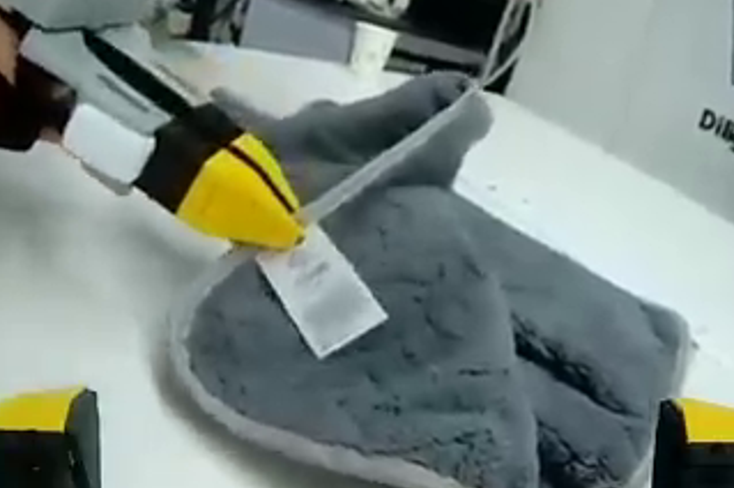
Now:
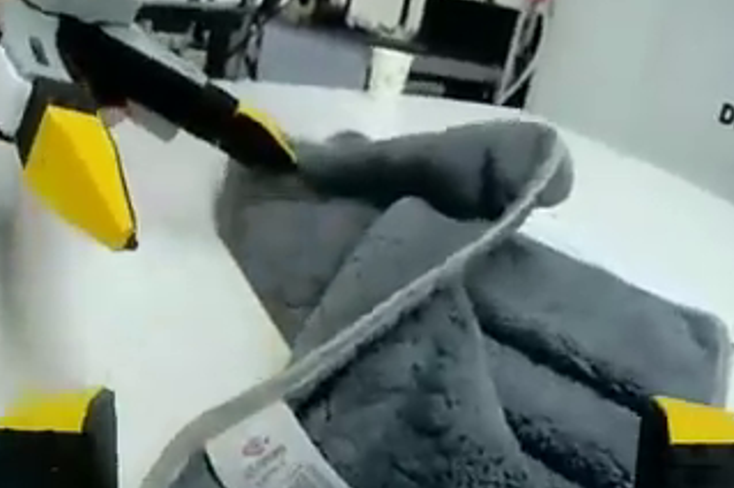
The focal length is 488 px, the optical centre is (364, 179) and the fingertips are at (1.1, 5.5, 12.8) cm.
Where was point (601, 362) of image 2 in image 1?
[557, 344]
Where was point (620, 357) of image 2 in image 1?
[576, 341]
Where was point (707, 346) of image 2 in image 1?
[666, 340]
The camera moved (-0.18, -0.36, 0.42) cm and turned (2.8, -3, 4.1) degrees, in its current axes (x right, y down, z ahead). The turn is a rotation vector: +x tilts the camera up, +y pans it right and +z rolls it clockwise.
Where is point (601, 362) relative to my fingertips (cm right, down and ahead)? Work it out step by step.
In image 1: (557, 344)
Lens distortion: too large to triangulate
Depth ~ 18.2 cm
Right of the camera ~ 10.2 cm
Down from the camera ~ 7.9 cm
From the fingertips = (right, down, depth) - fingertips = (10.2, 7.9, 18.2) - (1.1, 5.5, 12.8) = (9.1, 2.4, 5.4) cm
Between the fingers? no
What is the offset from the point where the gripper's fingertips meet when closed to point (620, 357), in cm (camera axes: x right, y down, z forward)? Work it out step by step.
In image 1: (576, 341)
Lens distortion: too large to triangulate
Depth ~ 18.6 cm
Right of the camera ~ 11.4 cm
Down from the camera ~ 8.0 cm
From the fingertips = (right, down, depth) - fingertips = (11.4, 8.0, 18.6) - (1.1, 5.5, 12.8) = (10.3, 2.5, 5.8) cm
Between the fingers? no
